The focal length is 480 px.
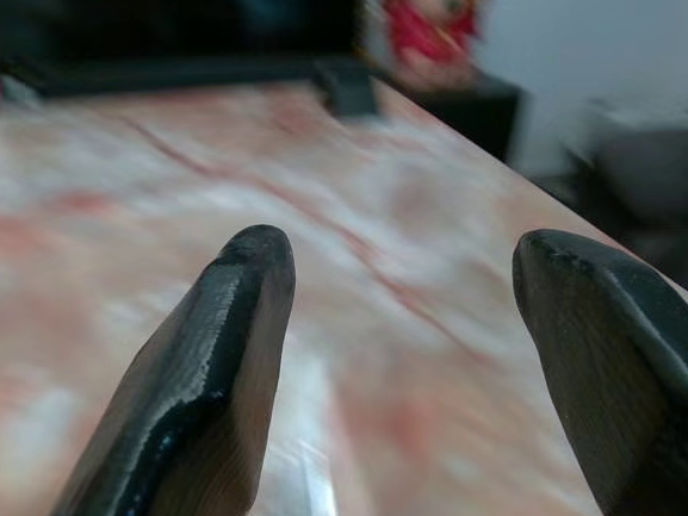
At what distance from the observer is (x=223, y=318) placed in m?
0.062

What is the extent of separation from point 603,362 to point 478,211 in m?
0.356

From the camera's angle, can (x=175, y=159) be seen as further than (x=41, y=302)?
Yes

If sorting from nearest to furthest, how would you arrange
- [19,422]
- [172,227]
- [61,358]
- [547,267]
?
1. [547,267]
2. [19,422]
3. [61,358]
4. [172,227]

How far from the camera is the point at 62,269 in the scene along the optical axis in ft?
1.114

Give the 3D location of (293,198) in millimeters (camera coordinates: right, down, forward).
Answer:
(-46, -54, 431)

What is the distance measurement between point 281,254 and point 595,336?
0.053 metres

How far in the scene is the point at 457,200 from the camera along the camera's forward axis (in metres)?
0.429

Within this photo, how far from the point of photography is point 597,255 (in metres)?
0.076

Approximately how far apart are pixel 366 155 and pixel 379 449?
35.9cm

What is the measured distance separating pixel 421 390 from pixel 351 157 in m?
0.318

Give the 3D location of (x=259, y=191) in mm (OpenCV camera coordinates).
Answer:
(-80, -62, 442)

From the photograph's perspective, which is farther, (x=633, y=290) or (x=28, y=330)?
(x=28, y=330)

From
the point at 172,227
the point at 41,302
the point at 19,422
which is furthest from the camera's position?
the point at 172,227

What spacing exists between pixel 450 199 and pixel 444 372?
0.208 metres

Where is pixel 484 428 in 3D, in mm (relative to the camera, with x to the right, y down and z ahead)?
(67, 82, 230)

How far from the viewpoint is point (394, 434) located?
22.7 centimetres

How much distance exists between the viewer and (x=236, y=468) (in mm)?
62

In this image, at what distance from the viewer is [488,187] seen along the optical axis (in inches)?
17.71

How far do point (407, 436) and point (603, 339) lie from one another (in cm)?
17.4

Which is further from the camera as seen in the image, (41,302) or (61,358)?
(41,302)

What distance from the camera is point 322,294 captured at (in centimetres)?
31.6

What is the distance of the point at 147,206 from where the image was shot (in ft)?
1.377
